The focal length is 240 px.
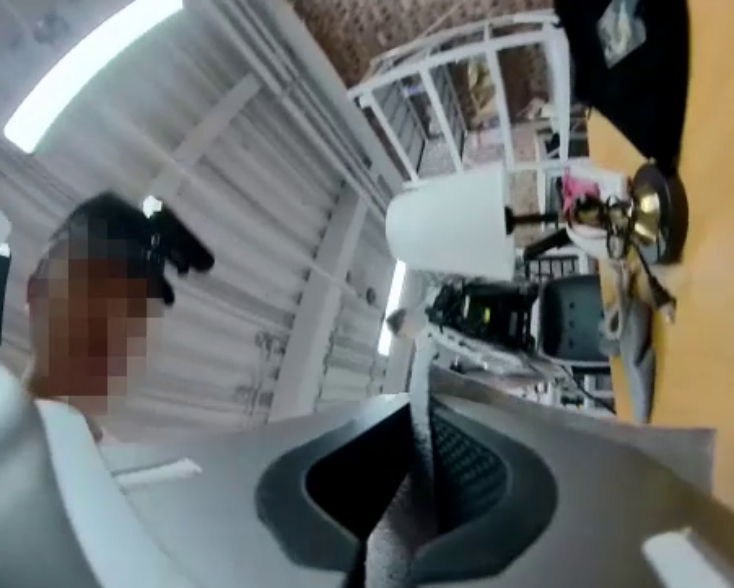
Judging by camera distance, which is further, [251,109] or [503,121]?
[251,109]

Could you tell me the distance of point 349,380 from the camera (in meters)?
3.086

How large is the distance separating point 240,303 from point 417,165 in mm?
1996

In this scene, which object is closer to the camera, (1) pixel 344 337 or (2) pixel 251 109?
(2) pixel 251 109

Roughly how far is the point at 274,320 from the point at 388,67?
236.4cm

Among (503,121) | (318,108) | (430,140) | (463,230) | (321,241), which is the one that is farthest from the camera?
(321,241)

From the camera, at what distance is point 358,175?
258.1cm

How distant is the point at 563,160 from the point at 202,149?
262.2 centimetres

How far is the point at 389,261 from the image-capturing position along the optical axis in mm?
3713

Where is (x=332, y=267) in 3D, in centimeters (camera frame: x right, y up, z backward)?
(-34.3, 25.6, -245.3)

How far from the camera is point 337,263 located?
2.460 m

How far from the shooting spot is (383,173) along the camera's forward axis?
2.896 m

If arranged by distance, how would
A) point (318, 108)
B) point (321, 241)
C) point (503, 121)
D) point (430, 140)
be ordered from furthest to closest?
point (321, 241) > point (430, 140) > point (318, 108) > point (503, 121)

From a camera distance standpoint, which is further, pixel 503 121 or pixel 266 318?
pixel 266 318

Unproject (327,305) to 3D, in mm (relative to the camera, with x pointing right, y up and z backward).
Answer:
(-374, -110, -2372)

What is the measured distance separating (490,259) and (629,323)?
0.816 feet

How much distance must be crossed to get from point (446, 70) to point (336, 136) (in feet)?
3.970

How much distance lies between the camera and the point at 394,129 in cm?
169.9

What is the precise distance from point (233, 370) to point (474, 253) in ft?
7.291

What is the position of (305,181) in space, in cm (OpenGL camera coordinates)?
(-68.6, 117.1, -246.0)

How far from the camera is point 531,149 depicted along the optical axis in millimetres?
1853

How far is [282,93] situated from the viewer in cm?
164.2

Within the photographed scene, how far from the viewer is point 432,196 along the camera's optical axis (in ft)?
0.981
